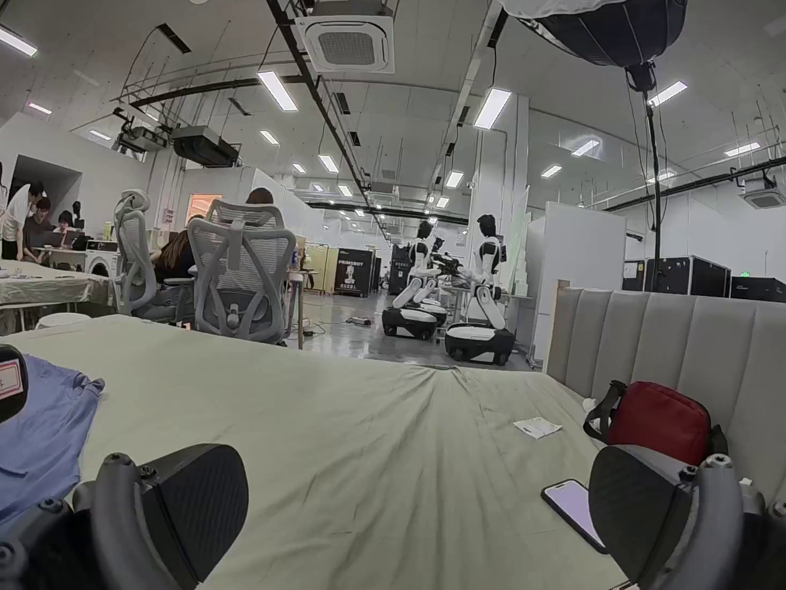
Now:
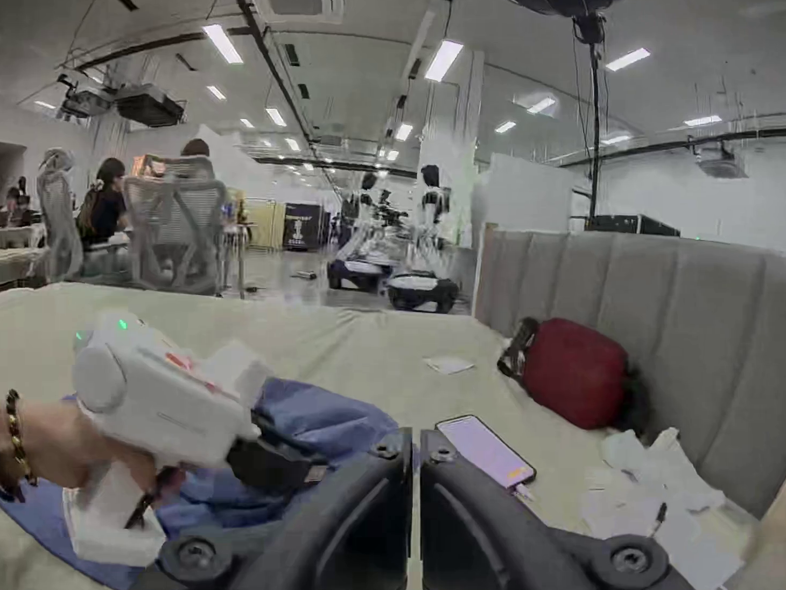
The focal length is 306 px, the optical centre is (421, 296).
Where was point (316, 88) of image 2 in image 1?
[367, 135]
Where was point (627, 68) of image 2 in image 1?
[667, 102]
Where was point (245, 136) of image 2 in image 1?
[297, 180]
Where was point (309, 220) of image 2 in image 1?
[361, 265]
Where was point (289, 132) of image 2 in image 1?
[342, 178]
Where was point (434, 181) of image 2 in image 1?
[491, 231]
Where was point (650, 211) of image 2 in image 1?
[700, 252]
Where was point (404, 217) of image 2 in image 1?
[459, 266]
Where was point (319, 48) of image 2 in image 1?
[370, 96]
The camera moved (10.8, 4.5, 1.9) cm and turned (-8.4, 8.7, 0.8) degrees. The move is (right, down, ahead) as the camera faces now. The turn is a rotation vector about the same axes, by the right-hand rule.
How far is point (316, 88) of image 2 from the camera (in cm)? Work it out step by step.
Same point in image 1: (367, 135)
Lens distortion: too large to triangulate
Depth ~ 596.0 cm
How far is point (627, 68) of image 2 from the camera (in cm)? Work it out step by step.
Same point in image 1: (667, 102)
Lens distortion: too large to triangulate
Depth ~ 386.9 cm
